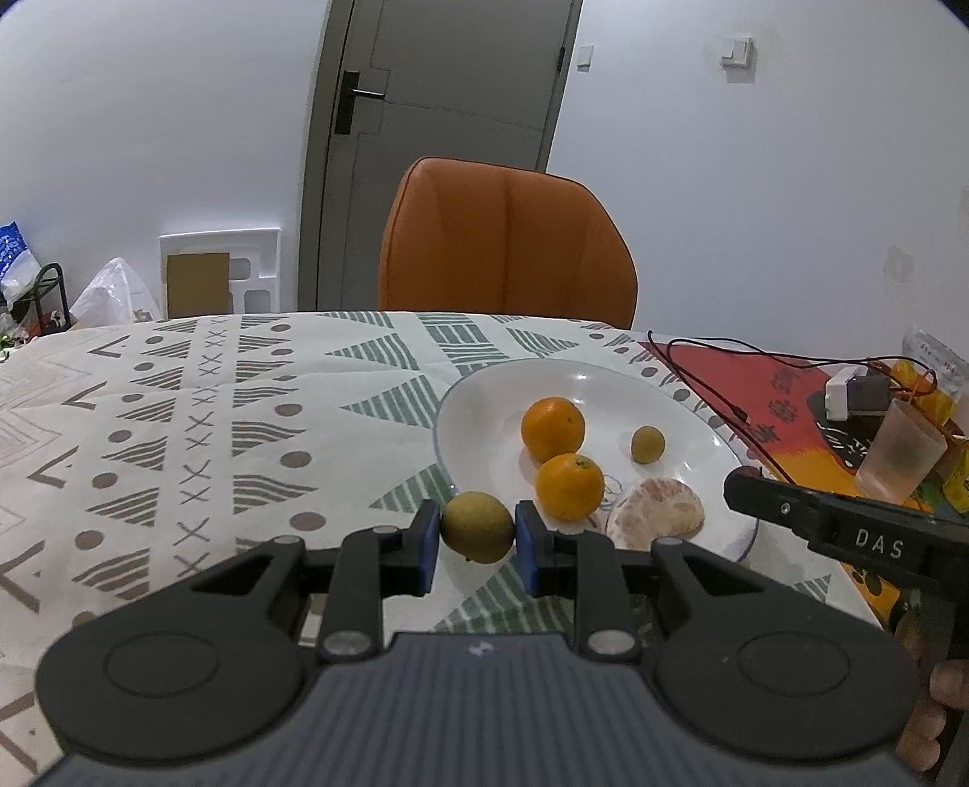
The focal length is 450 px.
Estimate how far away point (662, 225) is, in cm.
107.0
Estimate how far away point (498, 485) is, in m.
0.258
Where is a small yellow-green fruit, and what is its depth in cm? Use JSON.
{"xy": [647, 445], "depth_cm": 29.8}
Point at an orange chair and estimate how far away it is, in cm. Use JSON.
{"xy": [505, 242], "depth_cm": 71.6}
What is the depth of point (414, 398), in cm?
32.4
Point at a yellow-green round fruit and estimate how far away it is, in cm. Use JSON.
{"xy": [476, 525], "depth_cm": 13.3}
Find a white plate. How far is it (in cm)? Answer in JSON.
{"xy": [484, 399], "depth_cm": 29.3}
